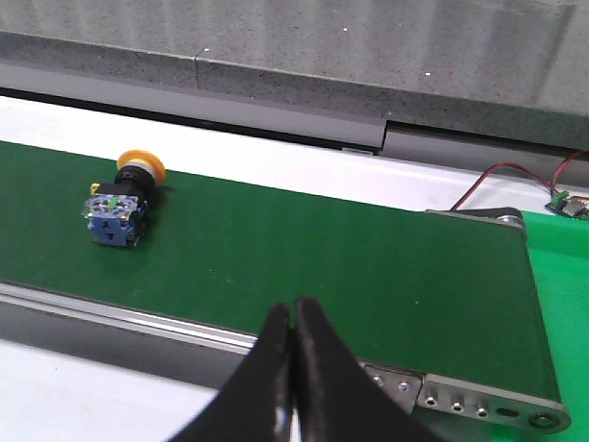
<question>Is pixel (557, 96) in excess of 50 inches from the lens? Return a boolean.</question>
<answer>False</answer>
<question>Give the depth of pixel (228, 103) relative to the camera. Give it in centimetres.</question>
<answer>Looks like 58.2 centimetres.</answer>
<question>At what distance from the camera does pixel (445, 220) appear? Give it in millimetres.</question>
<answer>About 384 millimetres.</answer>
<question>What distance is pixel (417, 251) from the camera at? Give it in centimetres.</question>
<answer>That's 35.6 centimetres.</answer>
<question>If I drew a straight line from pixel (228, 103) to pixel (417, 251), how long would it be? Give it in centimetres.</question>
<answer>The distance is about 33.1 centimetres.</answer>
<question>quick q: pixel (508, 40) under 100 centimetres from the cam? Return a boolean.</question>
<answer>True</answer>
